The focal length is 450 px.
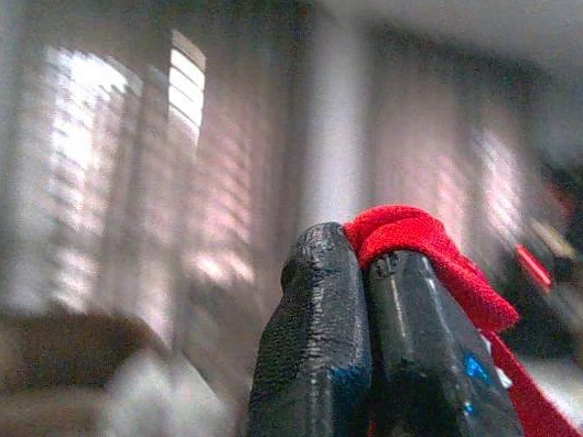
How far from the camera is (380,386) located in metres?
0.061

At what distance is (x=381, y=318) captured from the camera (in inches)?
2.65

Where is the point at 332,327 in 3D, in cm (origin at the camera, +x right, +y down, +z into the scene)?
(0.6, 1.5, 6.2)

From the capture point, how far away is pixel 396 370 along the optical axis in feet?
0.196

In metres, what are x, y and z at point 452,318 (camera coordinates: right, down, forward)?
(0.024, 0.015, 0.065)

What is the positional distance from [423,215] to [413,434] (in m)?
0.047

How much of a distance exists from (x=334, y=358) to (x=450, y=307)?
21 millimetres

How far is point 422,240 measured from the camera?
0.082 meters

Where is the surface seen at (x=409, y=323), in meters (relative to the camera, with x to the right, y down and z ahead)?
(0.017, 0.015, 0.064)

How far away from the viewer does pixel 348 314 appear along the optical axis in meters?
0.064

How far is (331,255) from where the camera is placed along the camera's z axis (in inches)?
2.98

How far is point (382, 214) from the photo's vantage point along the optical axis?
0.300ft

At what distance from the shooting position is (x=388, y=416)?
6.1 cm

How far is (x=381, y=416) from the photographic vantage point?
6.2cm
